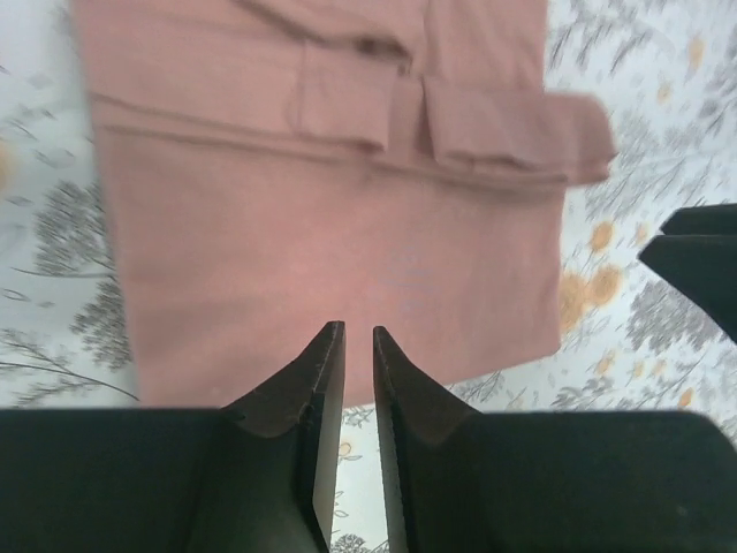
Point x=75, y=389 vs point x=597, y=311, which is nearer the lens? Point x=75, y=389
When you look at this photo, can you tell me which of the two, point x=326, y=477 or point x=662, y=357, is positioned farther away from the camera that took it? Point x=662, y=357
Guess how far point x=217, y=101 is from the lens. Give it in centimeters. 18.9 cm
How distant is point x=217, y=101 from point x=569, y=399 in centimeters? 31.5 cm
I want to know how far point x=75, y=389 is from point x=597, y=311. Give it in centimeters. 33.1 cm
Looking at this photo, is point x=197, y=19 or point x=569, y=399 farther from where the picture was taken? Point x=569, y=399
